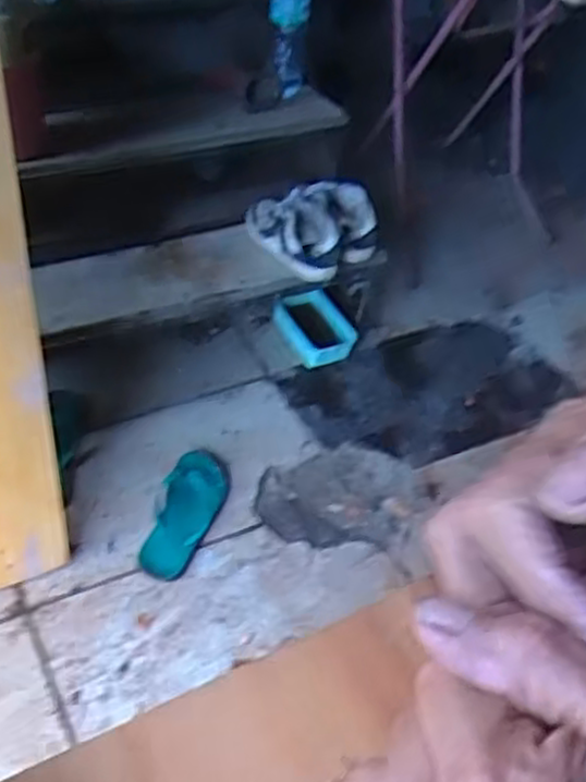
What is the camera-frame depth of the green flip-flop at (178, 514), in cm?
139.9
